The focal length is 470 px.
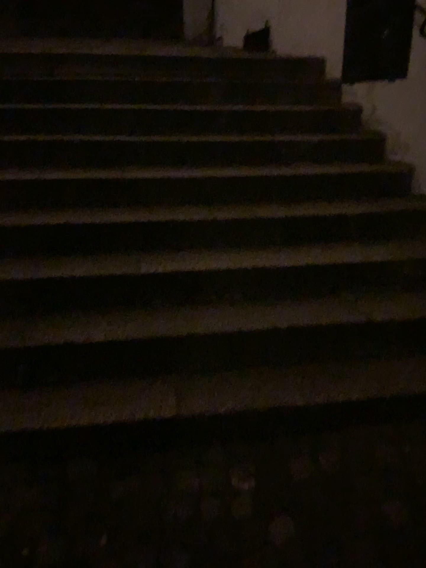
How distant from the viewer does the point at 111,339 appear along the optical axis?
6.15ft

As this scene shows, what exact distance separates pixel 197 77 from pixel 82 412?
2536mm

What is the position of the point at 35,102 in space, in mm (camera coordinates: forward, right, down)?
(3107, -1164, -1158)

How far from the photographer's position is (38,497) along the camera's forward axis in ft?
4.84

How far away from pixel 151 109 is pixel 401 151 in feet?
5.38

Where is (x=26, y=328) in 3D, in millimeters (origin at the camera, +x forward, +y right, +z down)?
(1915, -753, 206)

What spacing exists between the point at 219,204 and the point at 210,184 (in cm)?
19

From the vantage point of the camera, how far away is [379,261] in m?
2.35

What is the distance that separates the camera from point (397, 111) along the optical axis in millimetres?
2822

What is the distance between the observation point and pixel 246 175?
8.77 ft

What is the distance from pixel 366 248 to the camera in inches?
93.4

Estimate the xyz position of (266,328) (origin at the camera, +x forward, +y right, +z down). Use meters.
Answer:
(1.96, 0.23, 0.21)

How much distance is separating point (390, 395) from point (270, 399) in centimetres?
48

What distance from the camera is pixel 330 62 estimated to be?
361cm

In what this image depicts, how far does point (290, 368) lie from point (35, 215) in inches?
59.5

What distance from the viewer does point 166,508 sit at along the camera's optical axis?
4.79 feet

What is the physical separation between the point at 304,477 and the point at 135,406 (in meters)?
0.64

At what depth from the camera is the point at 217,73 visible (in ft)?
11.0
